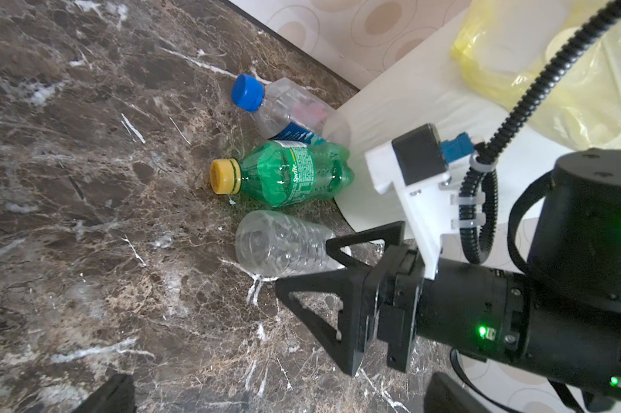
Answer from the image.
Of the blue cap at (248, 89) and the yellow cap at (225, 171), the object with the smaller distance to the gripper's fingertips is the yellow cap.
For the green bottle at (288, 173) to end up where the blue cap at (248, 89) is, the camera-frame move is 1.6 inches left, 3.1 inches up and 0.4 inches forward.
